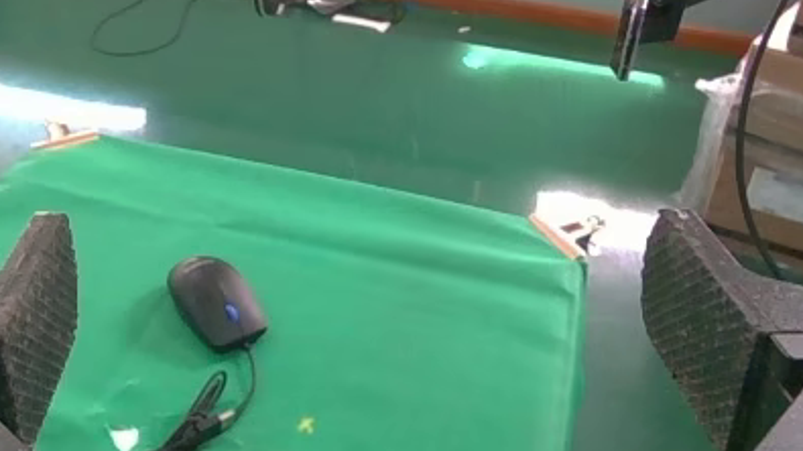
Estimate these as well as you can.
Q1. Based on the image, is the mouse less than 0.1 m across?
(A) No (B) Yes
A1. B

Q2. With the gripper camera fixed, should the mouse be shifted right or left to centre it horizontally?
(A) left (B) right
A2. B

